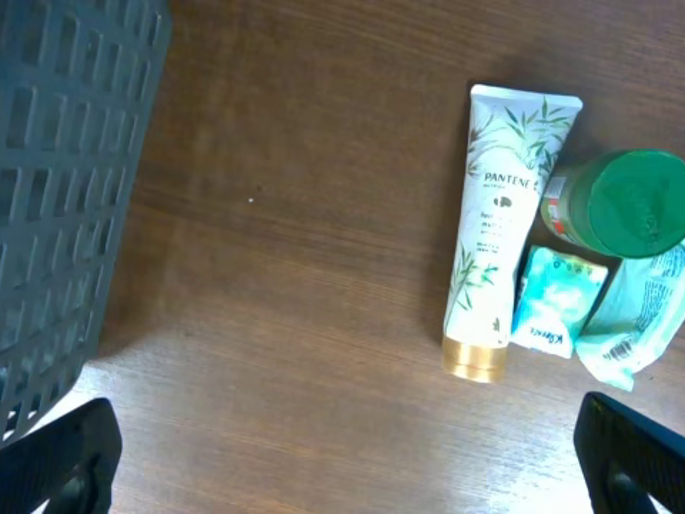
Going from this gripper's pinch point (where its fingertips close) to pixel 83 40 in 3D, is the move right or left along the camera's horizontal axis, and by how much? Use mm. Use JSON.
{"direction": "left", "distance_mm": 130}

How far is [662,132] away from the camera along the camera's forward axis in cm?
34.1

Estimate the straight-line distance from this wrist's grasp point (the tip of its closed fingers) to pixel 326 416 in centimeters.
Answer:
31.5

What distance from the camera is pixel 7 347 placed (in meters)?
0.255

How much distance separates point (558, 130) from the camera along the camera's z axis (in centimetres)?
32.0

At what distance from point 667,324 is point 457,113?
216 mm

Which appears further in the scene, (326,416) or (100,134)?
(326,416)

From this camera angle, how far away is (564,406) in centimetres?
37.9

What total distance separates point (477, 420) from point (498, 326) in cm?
10.6

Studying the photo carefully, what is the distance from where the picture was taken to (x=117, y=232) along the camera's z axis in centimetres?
36.8

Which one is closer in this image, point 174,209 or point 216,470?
point 174,209

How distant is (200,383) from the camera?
1.297 ft

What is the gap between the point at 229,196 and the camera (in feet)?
1.215

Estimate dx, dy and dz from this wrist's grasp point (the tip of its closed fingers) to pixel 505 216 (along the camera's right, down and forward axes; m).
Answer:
(0.113, -0.062, 0.224)

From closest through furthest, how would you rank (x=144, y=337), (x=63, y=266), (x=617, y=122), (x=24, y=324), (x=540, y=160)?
(x=24, y=324) → (x=63, y=266) → (x=540, y=160) → (x=617, y=122) → (x=144, y=337)

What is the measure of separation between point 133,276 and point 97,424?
0.323m

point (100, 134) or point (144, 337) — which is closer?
point (100, 134)

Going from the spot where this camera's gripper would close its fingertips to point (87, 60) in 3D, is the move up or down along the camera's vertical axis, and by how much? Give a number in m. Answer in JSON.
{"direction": "up", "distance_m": 0.136}

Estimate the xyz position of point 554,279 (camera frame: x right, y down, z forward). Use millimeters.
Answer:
(154, 16, 333)

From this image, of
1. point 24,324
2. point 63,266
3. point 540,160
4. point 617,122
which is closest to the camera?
point 24,324

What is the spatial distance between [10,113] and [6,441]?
19.9cm

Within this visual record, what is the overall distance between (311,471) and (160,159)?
29.1cm

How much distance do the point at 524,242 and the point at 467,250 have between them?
0.042m

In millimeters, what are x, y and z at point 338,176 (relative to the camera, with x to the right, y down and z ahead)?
(-3, -63, 363)

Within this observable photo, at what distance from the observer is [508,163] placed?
320 mm

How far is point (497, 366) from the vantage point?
1.099ft

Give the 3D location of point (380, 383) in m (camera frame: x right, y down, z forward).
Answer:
(0.032, 0.105, 0.386)
